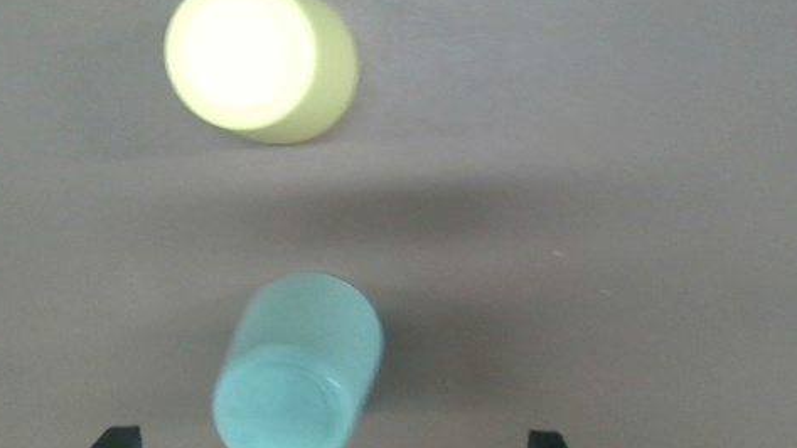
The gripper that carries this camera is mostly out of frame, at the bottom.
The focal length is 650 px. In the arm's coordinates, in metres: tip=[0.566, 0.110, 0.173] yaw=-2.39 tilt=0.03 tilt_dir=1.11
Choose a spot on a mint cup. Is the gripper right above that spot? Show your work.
Mint cup: at (299, 374)
Spot straight below the gripper: (371, 283)
Gap right in the picture ≈ -0.025 m
Gap up in the picture ≈ -0.016 m
Picture right, in the arm's axes = (cos(yaw), sin(yaw)) = (cos(-2.39), sin(-2.39)) = (-0.731, -0.683)
Picture up, in the arm's axes = (-sin(yaw), cos(yaw)) = (0.683, -0.731)
Move = gap right * picture right + gap up * picture up = -0.025 * (-0.731, -0.683) + (-0.016) * (0.683, -0.731) = (0.007, 0.029) m
Goal = tip + move = (0.566, 0.110) + (0.007, 0.029) = (0.573, 0.139) m
Distance to move = sqrt(0.007^2 + 0.029^2) = 0.030 m
Lined up (within 0.02 m)? 0.030 >= 0.02, so no
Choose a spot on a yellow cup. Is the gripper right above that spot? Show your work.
Yellow cup: at (253, 58)
Spot straight below the gripper: (371, 283)
Gap right in the picture ≈ -0.038 m
Gap up in the picture ≈ 0.106 m
Picture right, in the arm's axes = (cos(yaw), sin(yaw)) = (cos(-2.39), sin(-2.39)) = (-0.731, -0.683)
Picture up, in the arm's axes = (-sin(yaw), cos(yaw)) = (0.683, -0.731)
Move = gap right * picture right + gap up * picture up = -0.038 * (-0.731, -0.683) + 0.106 * (0.683, -0.731) = (0.100, -0.052) m
Goal = tip + move = (0.566, 0.110) + (0.100, -0.052) = (0.666, 0.058) m
Distance to move = sqrt(0.100^2 + (-0.052)^2) = 0.113 m
Lined up (within 0.02 m)? 0.113 >= 0.02, so no
